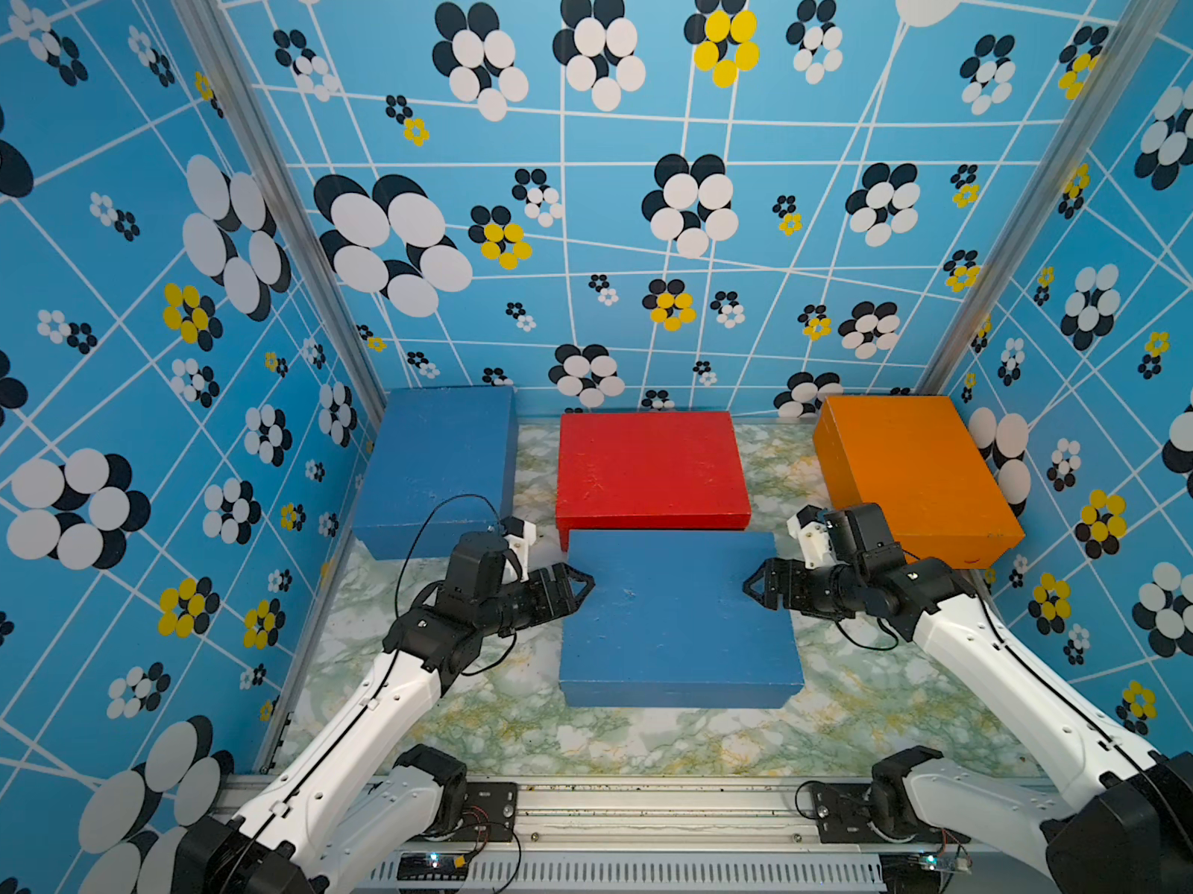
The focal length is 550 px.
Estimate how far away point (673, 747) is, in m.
0.81
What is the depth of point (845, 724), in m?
0.83
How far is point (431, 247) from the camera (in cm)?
96.0
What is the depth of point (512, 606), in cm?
67.2
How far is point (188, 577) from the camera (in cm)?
70.5
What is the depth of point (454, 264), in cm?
98.6
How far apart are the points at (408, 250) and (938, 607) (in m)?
0.95
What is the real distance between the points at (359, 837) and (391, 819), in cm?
4.0
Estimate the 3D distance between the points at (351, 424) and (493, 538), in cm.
65.3
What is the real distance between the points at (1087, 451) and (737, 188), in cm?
66.6
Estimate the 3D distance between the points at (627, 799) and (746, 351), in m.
0.84
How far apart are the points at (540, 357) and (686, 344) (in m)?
0.30
